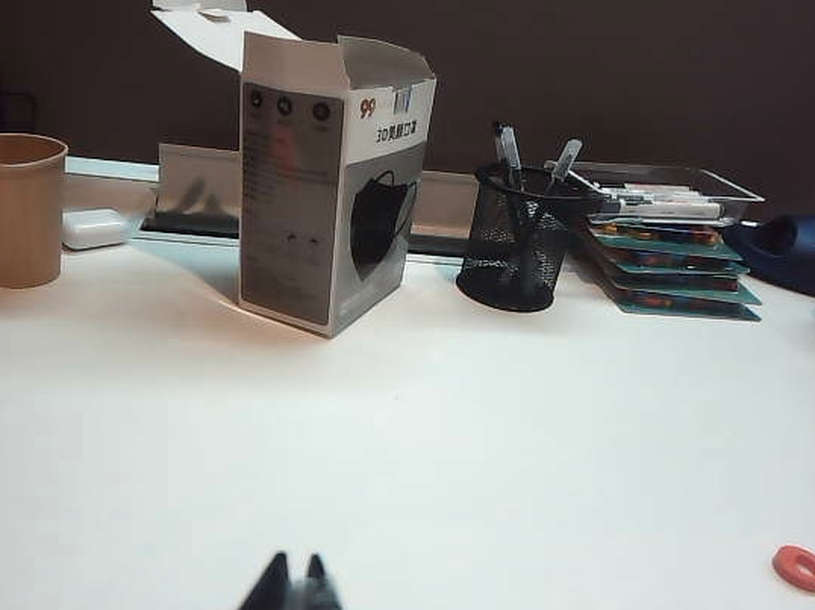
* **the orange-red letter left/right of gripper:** right
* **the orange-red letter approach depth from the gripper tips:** 17.2cm
